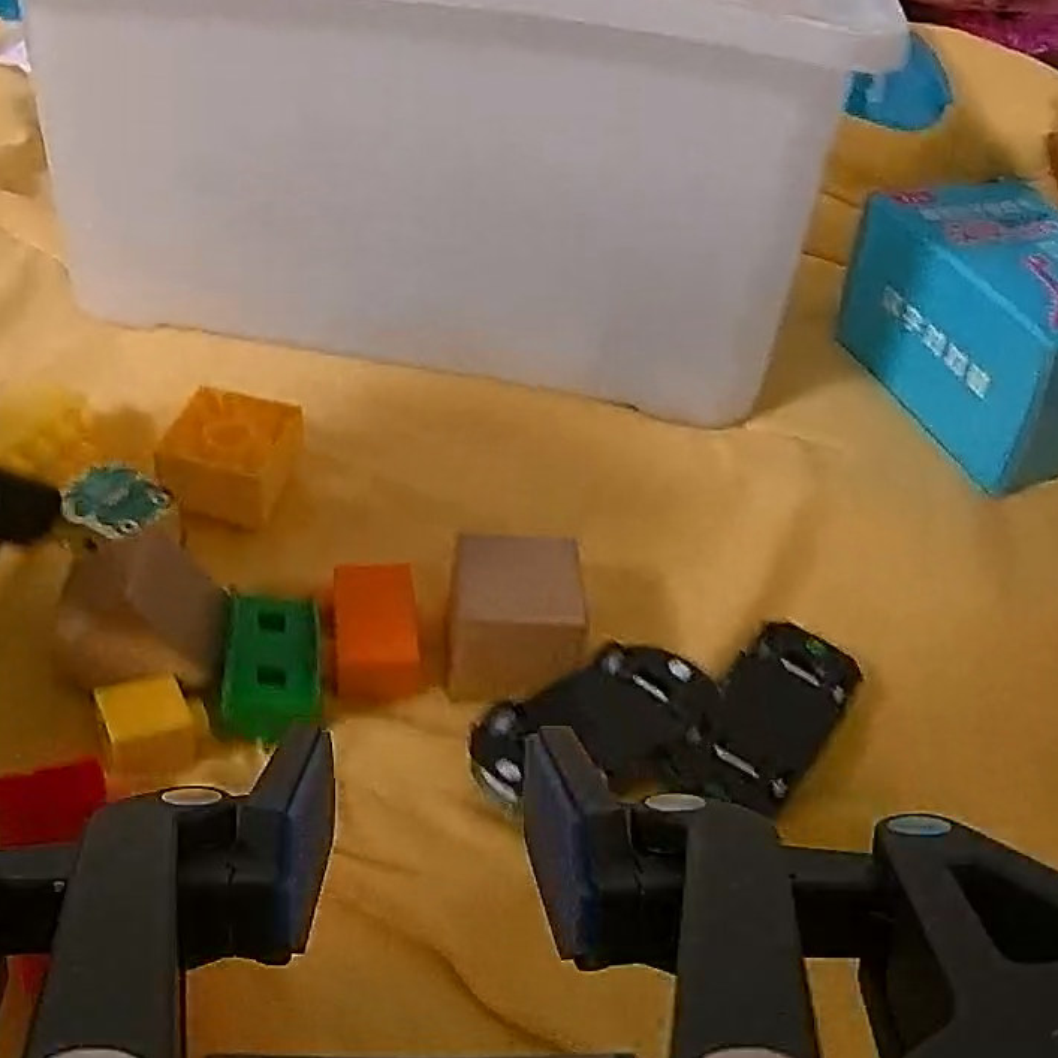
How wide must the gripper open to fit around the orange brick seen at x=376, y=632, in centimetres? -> 2.2 cm
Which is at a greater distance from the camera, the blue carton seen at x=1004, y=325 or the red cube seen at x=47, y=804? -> The blue carton
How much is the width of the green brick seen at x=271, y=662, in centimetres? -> 2.2 cm
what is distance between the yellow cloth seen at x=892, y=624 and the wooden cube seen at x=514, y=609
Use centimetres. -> 11.0 cm
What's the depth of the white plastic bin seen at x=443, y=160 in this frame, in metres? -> 0.310 m
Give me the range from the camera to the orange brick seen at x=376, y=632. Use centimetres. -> 26.1 cm
